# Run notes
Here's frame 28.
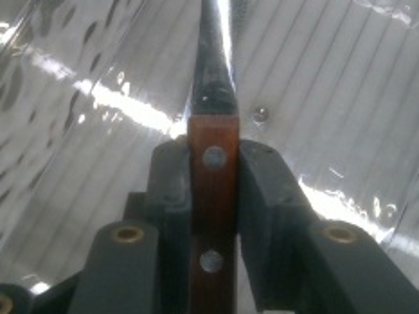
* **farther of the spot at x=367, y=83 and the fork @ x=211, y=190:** spot at x=367, y=83
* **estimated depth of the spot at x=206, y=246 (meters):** 0.089
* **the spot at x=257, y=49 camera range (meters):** 0.188
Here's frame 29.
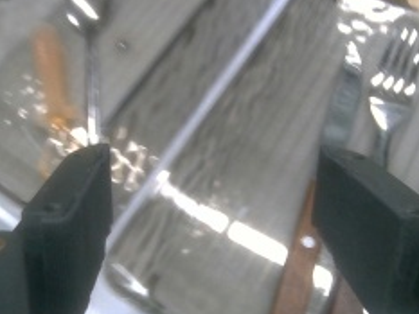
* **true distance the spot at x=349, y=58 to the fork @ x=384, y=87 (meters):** 0.029
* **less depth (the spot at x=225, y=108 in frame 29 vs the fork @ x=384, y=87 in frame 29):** spot at x=225, y=108 in frame 29
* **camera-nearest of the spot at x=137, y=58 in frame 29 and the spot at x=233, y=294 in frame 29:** spot at x=233, y=294 in frame 29
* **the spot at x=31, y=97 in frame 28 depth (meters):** 0.128
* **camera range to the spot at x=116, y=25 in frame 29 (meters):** 0.288
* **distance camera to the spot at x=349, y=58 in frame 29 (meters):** 0.268
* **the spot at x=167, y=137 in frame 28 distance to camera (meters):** 0.178
